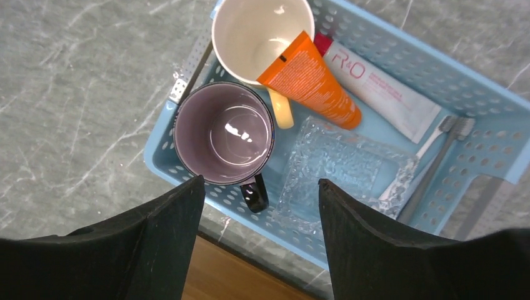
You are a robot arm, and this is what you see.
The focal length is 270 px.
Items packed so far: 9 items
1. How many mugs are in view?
There are two mugs.
2. From this vantage point, how far off is the blue basket at 437,60? A rough figure will do.
I'd estimate 226 mm.
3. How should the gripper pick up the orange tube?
Grip it gently around the body so its contents aren't squeezed out.
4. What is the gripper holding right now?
Nothing
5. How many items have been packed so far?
So far, 9 items have been packed.
